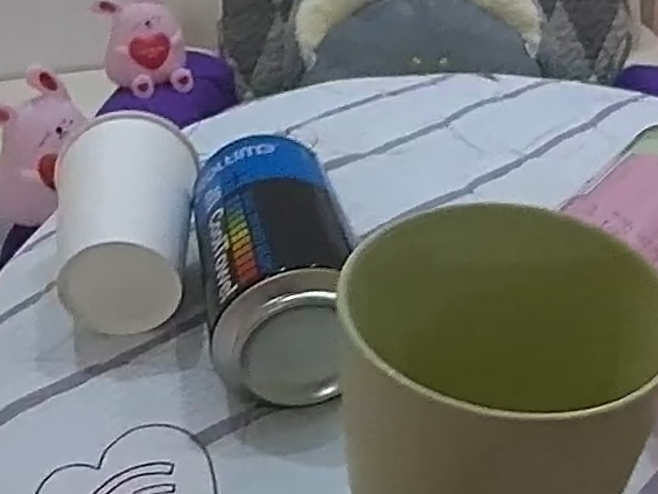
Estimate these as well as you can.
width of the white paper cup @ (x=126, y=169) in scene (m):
0.06
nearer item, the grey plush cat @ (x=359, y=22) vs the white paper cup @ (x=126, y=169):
white paper cup
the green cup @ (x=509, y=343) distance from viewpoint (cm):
19
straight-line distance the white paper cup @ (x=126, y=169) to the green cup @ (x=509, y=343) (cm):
19
